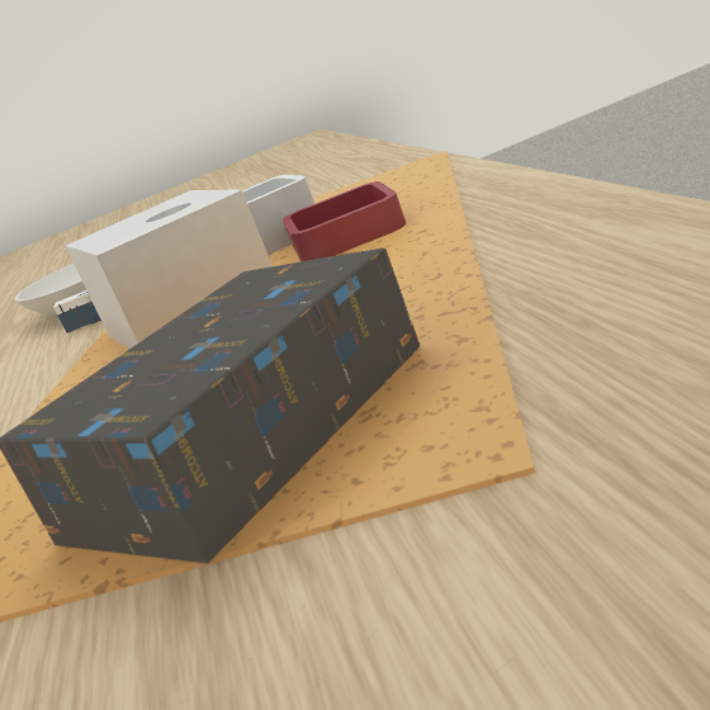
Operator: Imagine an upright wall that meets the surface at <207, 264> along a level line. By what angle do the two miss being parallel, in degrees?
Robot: ~0°
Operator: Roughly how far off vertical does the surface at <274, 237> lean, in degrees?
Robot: ~0°
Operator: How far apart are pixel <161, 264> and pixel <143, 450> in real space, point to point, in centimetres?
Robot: ~27.1 cm
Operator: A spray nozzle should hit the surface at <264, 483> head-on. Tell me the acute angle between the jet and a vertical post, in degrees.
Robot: ~90°
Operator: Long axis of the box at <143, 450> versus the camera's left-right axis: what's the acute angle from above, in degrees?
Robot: ~57°
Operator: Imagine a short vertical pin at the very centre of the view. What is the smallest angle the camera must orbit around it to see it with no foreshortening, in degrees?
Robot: ~20°
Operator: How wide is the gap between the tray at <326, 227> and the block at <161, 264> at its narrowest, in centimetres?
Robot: ~3.3 cm
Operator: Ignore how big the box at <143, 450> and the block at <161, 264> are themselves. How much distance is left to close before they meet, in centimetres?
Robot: ~11.5 cm
